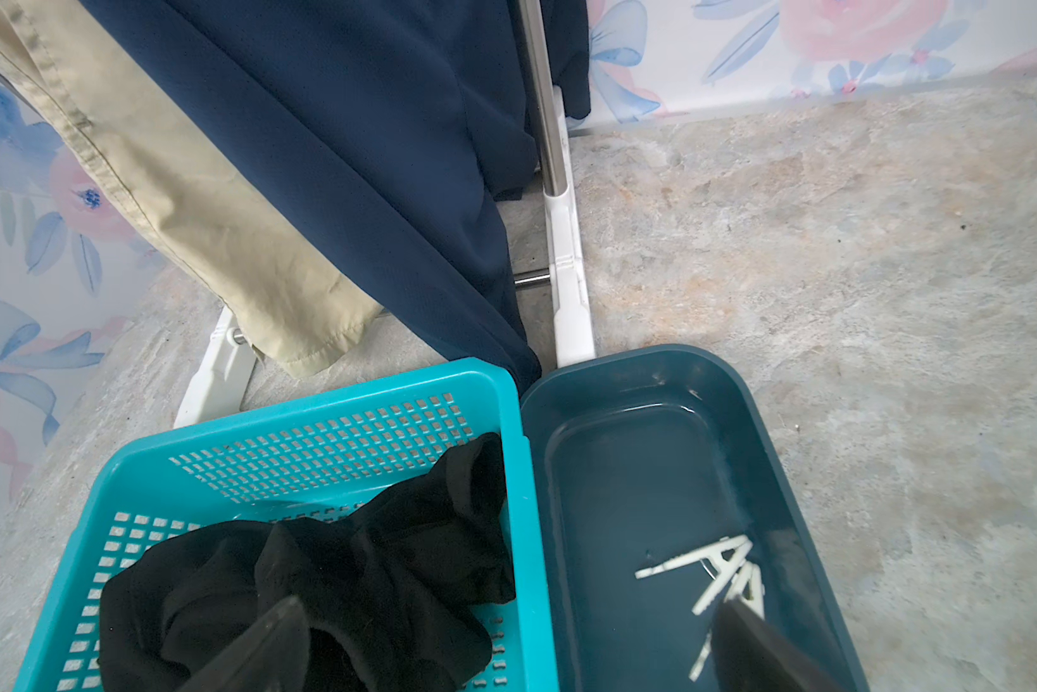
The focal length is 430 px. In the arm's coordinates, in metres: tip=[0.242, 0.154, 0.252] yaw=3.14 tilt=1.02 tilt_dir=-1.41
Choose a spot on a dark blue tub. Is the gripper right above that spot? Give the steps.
Dark blue tub: pixel (635, 395)
Where the gripper would land: (610, 644)
Gap right in the image: about 0.038 m
Gap up in the image: about 0.166 m
Image right, in the arm's axes = (cos(yaw), sin(yaw)) = (cos(3.14), sin(3.14)) = (-1.000, 0.002)
Image up, in the arm's axes = (-sin(yaw), cos(yaw)) = (-0.002, -1.000)
Move = gap right * image right + gap up * image up = 0.038 * (-1.000, 0.002) + 0.166 * (-0.002, -1.000) = (-0.038, -0.166) m
Goal = tip + move = (0.242, 0.154) + (-0.038, -0.166) = (0.204, -0.012) m
Distance to move = sqrt((-0.038)^2 + (-0.166)^2) = 0.170 m
Lined up (within 0.02 m)? 0.170 >= 0.02, so no
